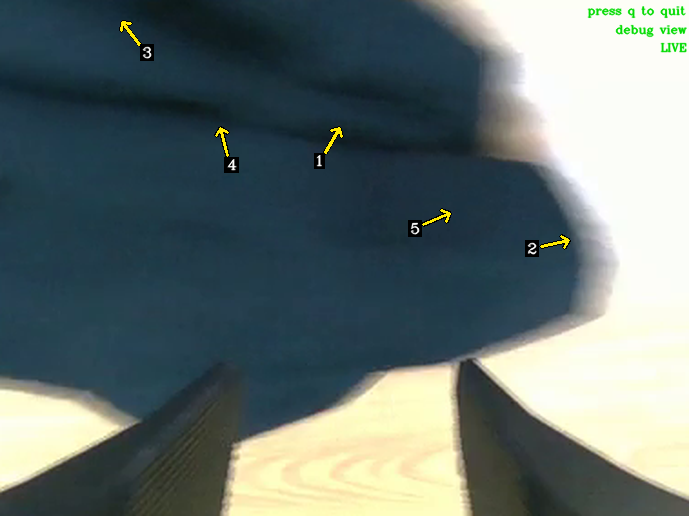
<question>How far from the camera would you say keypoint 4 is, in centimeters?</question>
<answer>20.5</answer>
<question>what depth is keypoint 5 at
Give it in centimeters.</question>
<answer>20.3</answer>
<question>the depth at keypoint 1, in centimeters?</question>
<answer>20.5</answer>
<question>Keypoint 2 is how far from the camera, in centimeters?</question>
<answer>20.3</answer>
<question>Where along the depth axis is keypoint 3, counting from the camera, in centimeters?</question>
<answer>19.5</answer>
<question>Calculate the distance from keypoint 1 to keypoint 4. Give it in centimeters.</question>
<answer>3.3</answer>
